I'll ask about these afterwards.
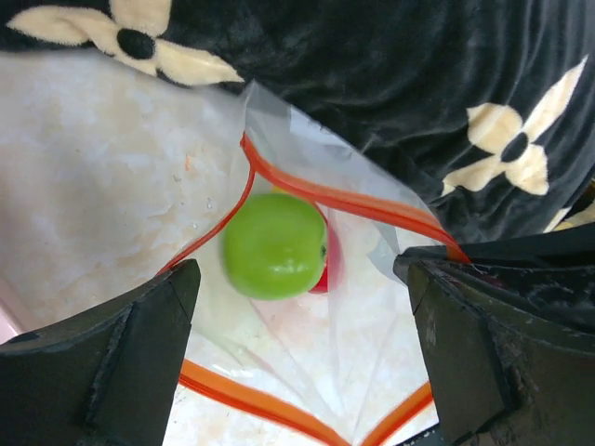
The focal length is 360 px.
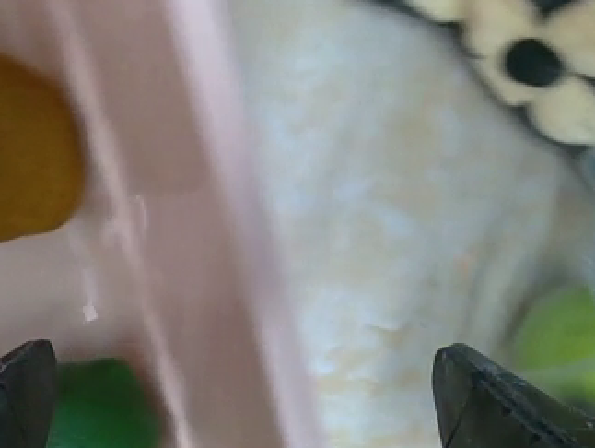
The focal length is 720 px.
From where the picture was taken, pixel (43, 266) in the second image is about 11.5 inches away.
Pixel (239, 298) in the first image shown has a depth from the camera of 14.1 inches.
